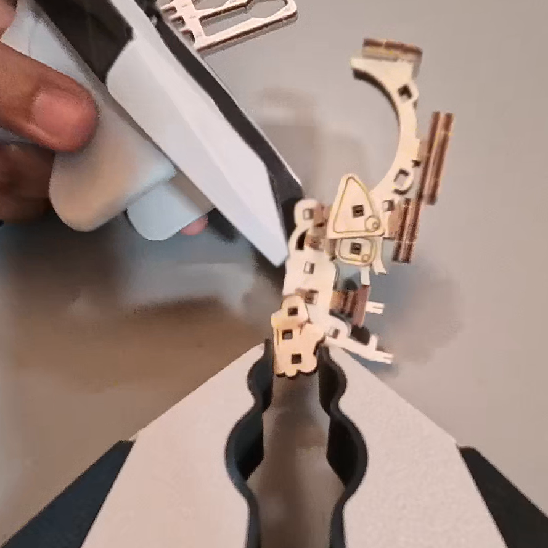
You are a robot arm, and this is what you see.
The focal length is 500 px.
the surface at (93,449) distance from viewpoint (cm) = 16.5
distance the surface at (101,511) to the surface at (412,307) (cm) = 12.6
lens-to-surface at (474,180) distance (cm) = 19.6
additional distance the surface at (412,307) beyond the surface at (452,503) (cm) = 9.9
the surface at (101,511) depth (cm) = 7.4
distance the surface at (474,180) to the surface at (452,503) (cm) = 14.9
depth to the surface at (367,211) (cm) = 15.0
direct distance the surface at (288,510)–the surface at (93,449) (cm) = 7.2
